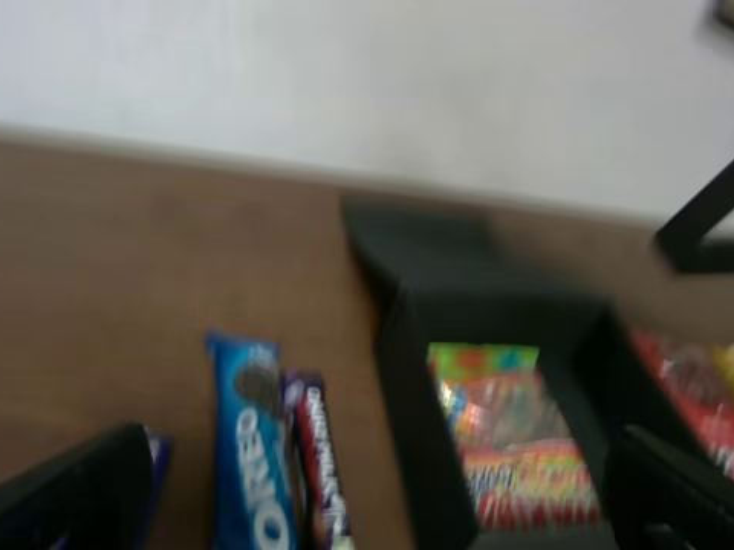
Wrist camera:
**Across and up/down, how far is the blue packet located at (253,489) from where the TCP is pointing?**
67 mm left and 156 mm down

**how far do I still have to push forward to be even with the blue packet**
124 mm

